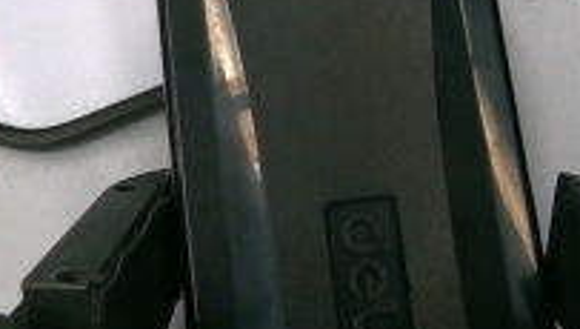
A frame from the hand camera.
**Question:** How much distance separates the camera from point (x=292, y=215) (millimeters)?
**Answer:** ~83 mm

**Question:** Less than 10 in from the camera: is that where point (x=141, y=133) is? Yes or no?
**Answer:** Yes

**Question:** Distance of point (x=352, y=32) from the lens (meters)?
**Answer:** ~0.088 m

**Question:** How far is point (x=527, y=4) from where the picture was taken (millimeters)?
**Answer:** ~124 mm

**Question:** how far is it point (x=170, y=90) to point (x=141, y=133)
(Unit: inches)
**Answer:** ~1.2 in

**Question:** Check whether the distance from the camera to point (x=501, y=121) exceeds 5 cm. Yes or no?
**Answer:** Yes

